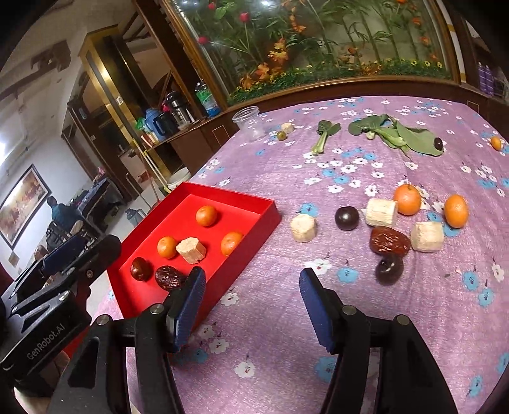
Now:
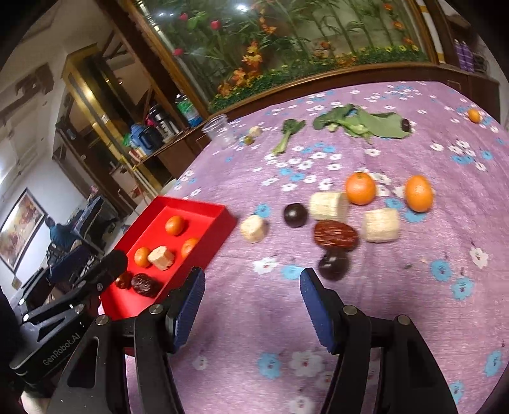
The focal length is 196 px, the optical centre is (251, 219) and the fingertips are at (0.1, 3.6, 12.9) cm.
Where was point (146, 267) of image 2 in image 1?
[170, 259]
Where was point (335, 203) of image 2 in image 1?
[391, 212]
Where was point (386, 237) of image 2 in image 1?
[432, 247]
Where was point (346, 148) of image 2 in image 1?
[386, 157]
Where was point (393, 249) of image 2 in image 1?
[434, 259]
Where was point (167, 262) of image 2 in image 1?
[198, 256]
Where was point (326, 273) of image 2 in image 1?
[384, 277]
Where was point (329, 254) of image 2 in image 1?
[386, 259]
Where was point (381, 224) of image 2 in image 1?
[430, 235]
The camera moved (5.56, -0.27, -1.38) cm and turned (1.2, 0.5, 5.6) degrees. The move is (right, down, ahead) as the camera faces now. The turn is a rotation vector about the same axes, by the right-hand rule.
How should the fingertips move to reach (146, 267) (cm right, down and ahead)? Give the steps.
In image 1: (170, 259)
Lens distortion: too large to triangulate
Depth by eye ~ 28.9 cm
Right of the camera ~ -17.7 cm
Down from the camera ~ 8.1 cm
From the fingertips = (right, down, depth) - fingertips = (-17.7, 8.1, 28.9) - (0.1, 3.6, 12.9) = (-17.8, 4.5, 16.0) cm
Is that point where the fingertips would close? no
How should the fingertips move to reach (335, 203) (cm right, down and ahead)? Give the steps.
In image 1: (391, 212)
Lens distortion: too large to triangulate
Depth by eye ~ 16.7 cm
Right of the camera ~ 7.7 cm
Down from the camera ~ -1.5 cm
From the fingertips = (right, down, depth) - fingertips = (7.7, -1.5, 16.7) - (0.1, 3.6, 12.9) = (7.6, -5.1, 3.8) cm
Is that point where the fingertips would close? no
